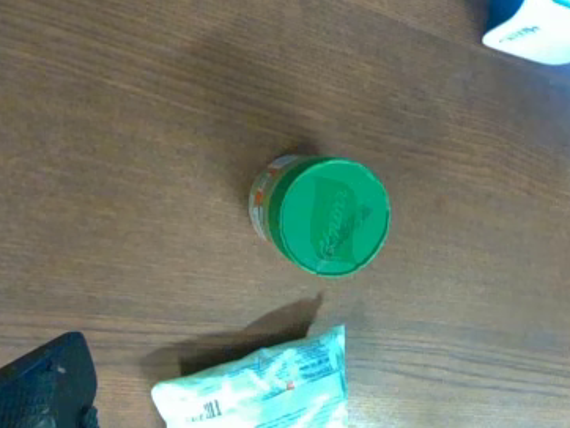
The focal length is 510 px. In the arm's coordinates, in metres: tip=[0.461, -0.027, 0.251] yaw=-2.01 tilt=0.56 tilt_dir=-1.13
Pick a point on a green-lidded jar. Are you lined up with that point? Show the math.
Green-lidded jar: pixel (318, 194)
Where the gripper would land: (200, 215)
Error right in the image ≈ 0.053 m
Error up in the image ≈ 0.018 m
Image right, in the arm's axes = (cos(yaw), sin(yaw)) = (cos(-2.01), sin(-2.01)) = (-0.425, -0.905)
Image up, in the arm's axes = (-sin(yaw), cos(yaw)) = (0.905, -0.425)
Move = error right × image right + error up × image up = 0.053 × (-0.425, -0.905) + 0.018 × (0.905, -0.425) = (-0.006, -0.056) m
New position = tip + move = (0.461, -0.027) + (-0.006, -0.056) = (0.455, -0.083) m
Length of the move = √((-0.006)² + (-0.056)²) = 0.056 m
Lined up (within 0.02 m)? 0.056 ≥ 0.02, so no
